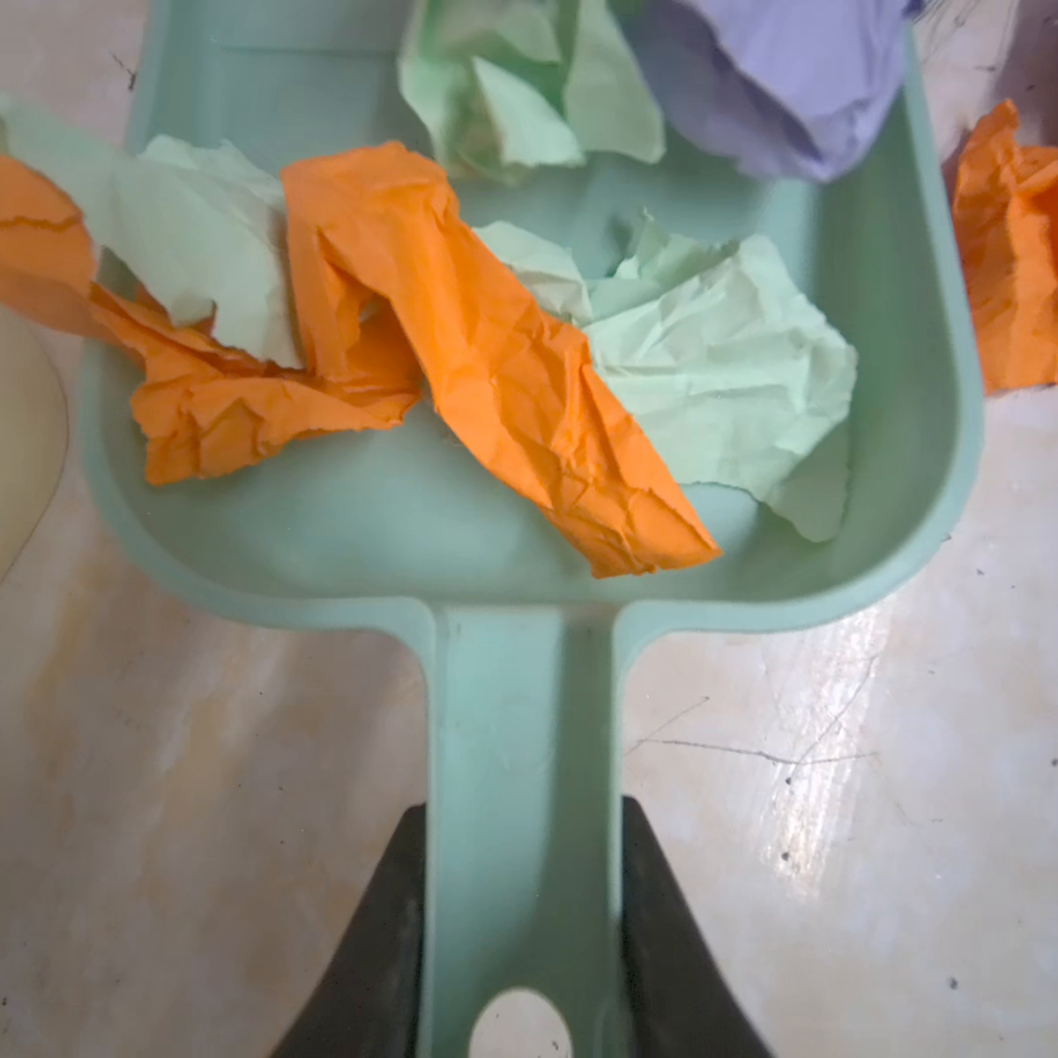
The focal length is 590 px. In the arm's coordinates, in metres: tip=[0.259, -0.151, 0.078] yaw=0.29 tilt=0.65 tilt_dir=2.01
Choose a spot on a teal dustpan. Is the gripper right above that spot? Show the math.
Teal dustpan: at (370, 531)
Spot straight below the gripper: (504, 848)
Offset right in the picture ≈ -0.028 m
Offset up in the picture ≈ 0.050 m
Picture right, in the arm's axes = (cos(yaw), sin(yaw)) = (cos(0.29), sin(0.29)) = (0.958, 0.286)
Picture up, in the arm's axes = (-sin(yaw), cos(yaw)) = (-0.286, 0.958)
Move = offset right × picture right + offset up × picture up = -0.028 × (0.958, 0.286) + 0.050 × (-0.286, 0.958) = (-0.041, 0.040) m
Goal = tip + move = (0.259, -0.151) + (-0.041, 0.040) = (0.218, -0.111) m
Distance to move = √((-0.041)² + 0.040²) = 0.057 m
Lined up (within 0.02 m)? 0.057 ≥ 0.02, so no
